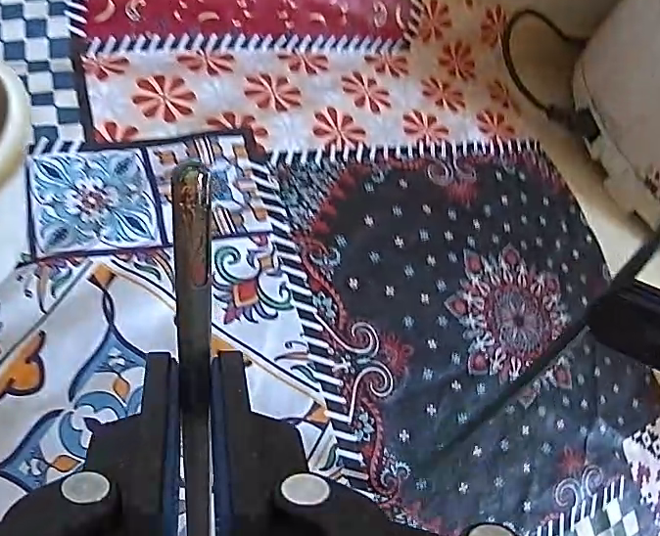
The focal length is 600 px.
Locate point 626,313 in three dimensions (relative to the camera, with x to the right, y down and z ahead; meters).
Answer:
(0.097, 0.016, 0.178)

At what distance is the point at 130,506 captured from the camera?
0.078 m

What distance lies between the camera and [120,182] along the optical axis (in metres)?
0.312

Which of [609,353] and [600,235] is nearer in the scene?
[609,353]

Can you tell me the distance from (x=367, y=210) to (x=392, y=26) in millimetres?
166

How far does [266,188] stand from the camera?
0.348 meters

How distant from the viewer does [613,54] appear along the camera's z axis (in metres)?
0.443

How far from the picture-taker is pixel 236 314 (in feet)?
0.987

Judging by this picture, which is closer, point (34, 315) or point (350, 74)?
point (34, 315)

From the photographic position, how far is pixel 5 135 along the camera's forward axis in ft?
0.638

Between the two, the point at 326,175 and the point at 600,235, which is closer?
the point at 326,175

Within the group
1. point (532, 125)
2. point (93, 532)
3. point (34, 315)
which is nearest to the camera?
point (93, 532)

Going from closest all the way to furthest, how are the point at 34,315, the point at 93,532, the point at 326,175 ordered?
1. the point at 93,532
2. the point at 34,315
3. the point at 326,175

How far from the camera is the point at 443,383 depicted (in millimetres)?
327

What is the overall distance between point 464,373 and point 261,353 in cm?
12.0

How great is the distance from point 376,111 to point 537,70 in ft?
0.636

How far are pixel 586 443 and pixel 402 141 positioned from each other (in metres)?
0.236

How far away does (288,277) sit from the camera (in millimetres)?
322

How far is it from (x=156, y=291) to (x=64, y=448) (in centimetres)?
9.0

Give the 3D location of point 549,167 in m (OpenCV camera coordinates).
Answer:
(0.181, -0.076, 0.462)

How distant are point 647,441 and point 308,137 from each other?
314mm

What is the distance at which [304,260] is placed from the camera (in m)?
0.331

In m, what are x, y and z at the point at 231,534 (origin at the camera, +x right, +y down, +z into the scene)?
(-0.012, 0.037, 0.077)
